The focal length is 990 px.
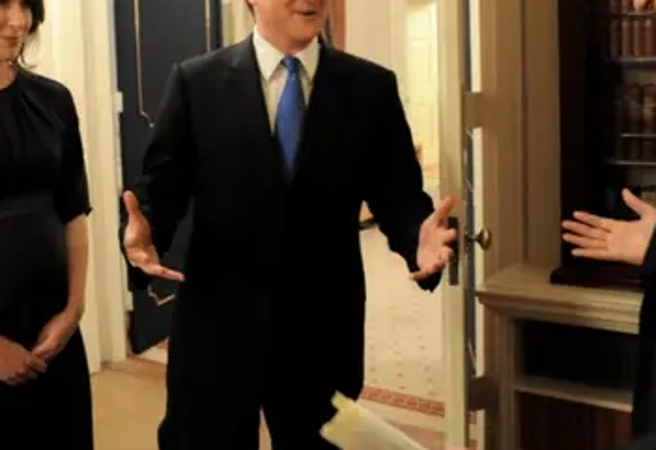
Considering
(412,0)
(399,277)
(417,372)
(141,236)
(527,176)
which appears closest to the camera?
(141,236)

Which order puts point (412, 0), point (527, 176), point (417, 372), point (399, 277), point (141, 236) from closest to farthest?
point (141, 236), point (527, 176), point (417, 372), point (399, 277), point (412, 0)

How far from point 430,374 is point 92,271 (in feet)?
4.98

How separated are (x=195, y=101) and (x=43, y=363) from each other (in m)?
0.61

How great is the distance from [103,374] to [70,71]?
1.29 meters

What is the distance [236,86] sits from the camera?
2032 millimetres

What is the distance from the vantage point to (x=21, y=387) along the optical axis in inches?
81.5

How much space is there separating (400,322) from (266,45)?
3.23 m

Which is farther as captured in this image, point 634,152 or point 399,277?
point 399,277

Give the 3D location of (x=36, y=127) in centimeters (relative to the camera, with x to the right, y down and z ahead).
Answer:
(-60, -20, 209)

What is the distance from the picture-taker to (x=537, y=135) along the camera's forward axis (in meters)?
2.46

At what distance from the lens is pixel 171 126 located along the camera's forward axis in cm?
207

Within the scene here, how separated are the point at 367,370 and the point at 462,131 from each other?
2444mm

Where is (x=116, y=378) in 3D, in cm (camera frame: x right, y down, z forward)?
(-89, 65, 432)

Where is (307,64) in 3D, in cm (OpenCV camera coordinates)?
(-4, -33, 204)

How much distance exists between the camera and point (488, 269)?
2409mm

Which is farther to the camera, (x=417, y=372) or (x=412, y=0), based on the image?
(x=412, y=0)

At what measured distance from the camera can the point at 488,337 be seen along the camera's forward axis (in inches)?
92.1

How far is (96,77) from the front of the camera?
4307mm

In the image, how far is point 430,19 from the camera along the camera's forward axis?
804 cm

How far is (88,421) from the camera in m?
2.16

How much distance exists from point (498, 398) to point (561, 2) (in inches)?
40.0

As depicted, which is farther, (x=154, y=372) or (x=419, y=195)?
(x=154, y=372)
